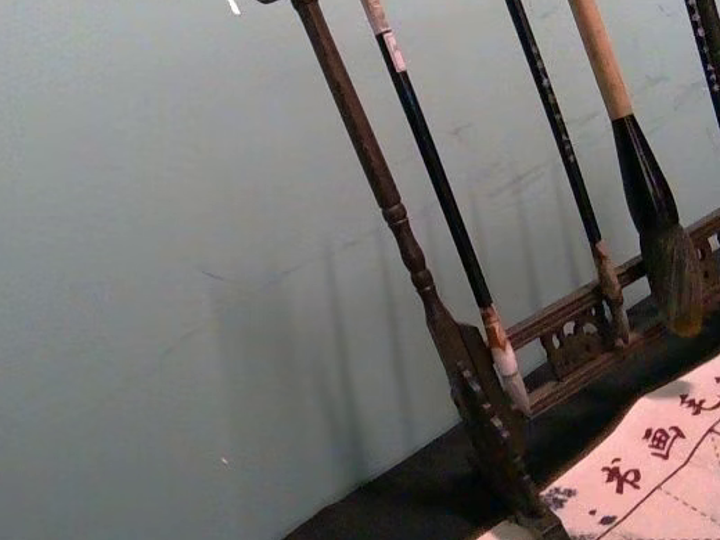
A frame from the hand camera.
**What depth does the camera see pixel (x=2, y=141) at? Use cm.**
30.6 cm.

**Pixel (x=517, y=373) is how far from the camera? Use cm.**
26.4 cm.

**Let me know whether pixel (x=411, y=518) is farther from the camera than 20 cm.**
Yes.

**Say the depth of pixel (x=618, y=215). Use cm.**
42.5 cm.

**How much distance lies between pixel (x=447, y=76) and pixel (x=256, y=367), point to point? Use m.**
0.236 m.

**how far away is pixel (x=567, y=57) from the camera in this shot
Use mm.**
403 mm.

